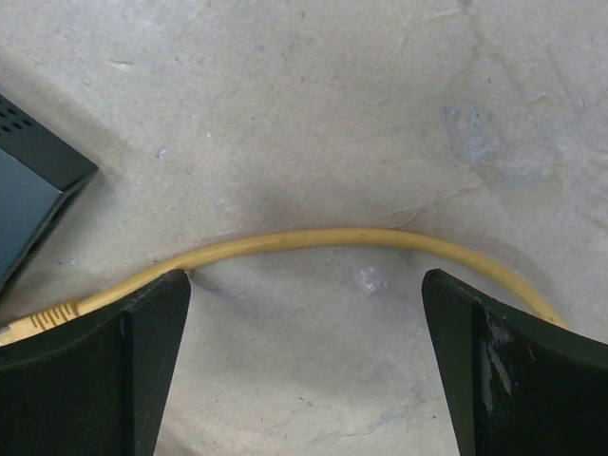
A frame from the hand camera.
In this picture, how far from the camera is the surface at [238, 433] in inches? It's about 7.6 inches away.
What distance is there between the surface at [451, 166] and the surface at [316, 299] in inches? 2.8 inches or so.
From the camera, how far is the surface at [311, 146] in inches? The depth is 5.4 inches.
Which of the two, the surface at [46, 86] or the surface at [258, 427], is further from the camera? That would be the surface at [258, 427].
